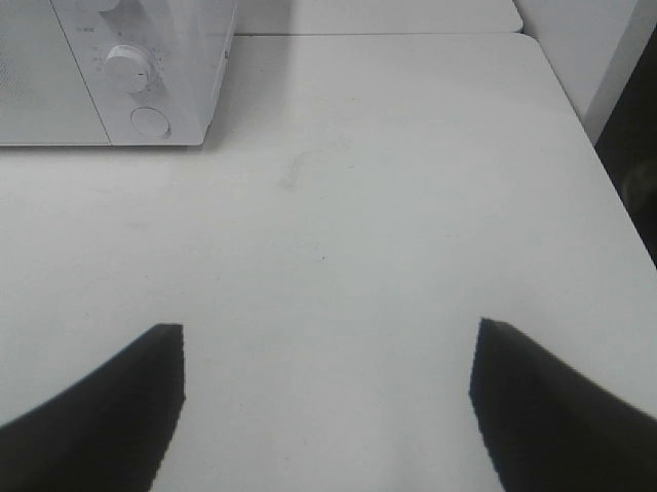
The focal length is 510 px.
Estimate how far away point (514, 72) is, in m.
0.626
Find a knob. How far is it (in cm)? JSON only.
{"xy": [128, 69], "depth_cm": 43.3}
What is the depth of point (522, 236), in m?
0.459
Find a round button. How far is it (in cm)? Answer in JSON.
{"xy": [149, 122], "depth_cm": 49.4}
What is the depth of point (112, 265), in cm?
44.0
